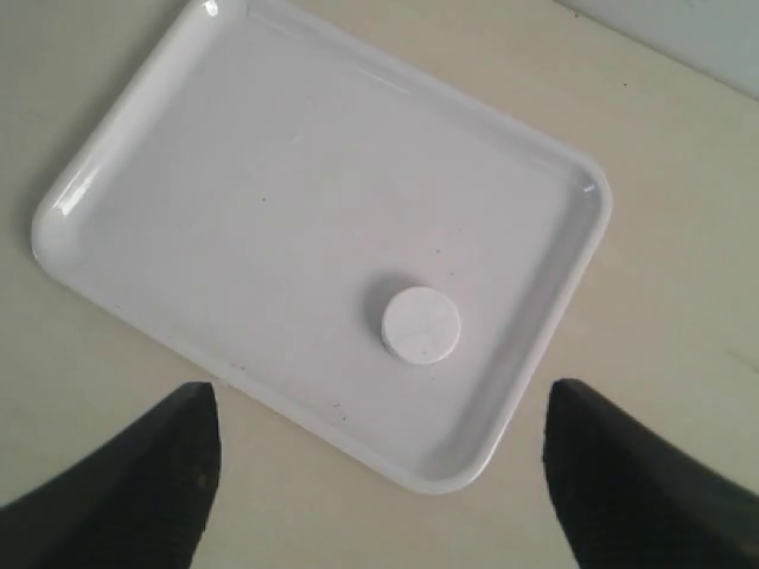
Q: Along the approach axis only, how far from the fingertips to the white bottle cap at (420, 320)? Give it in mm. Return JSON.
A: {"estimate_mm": 165}
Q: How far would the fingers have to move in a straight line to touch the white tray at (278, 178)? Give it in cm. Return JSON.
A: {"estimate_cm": 22.3}
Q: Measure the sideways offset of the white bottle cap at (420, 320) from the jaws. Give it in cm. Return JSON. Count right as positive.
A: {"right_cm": 2.2}
